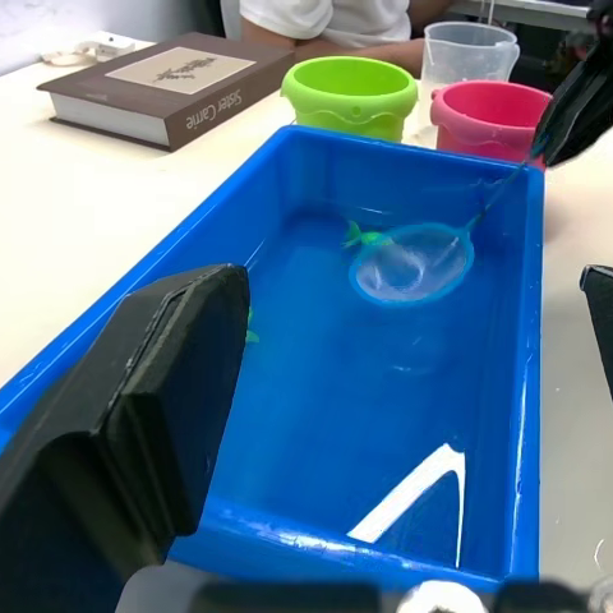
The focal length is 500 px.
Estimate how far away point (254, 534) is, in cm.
14.7
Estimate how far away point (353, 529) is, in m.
0.210
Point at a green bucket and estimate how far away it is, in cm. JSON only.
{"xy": [377, 105], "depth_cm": 38.0}
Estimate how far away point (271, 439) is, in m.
0.239
